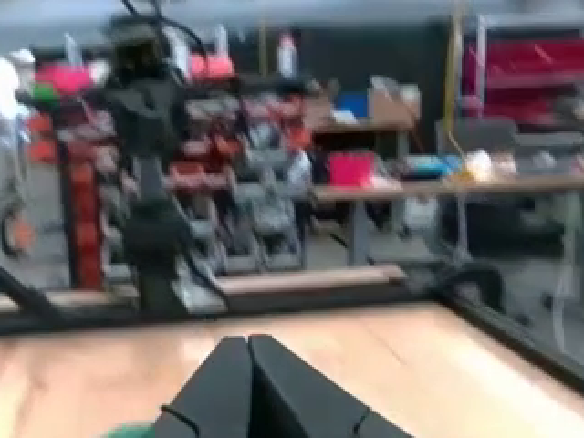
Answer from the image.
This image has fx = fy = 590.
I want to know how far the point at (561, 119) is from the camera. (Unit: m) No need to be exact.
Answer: 4.22 metres
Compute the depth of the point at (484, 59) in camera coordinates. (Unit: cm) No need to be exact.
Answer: 421 centimetres
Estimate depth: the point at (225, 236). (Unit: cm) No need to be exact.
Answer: 239 centimetres
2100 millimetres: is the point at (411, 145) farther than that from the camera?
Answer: Yes
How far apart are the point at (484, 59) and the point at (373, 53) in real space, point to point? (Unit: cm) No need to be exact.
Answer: 70 centimetres
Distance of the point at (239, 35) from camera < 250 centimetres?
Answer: No
